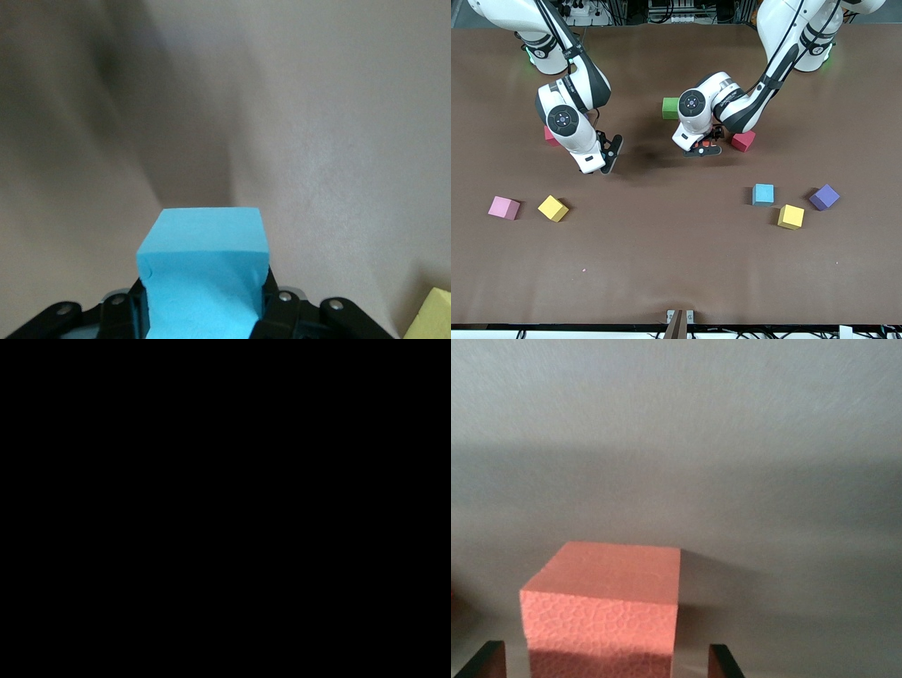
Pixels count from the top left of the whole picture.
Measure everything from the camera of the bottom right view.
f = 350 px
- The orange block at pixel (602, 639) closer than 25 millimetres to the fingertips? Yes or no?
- No
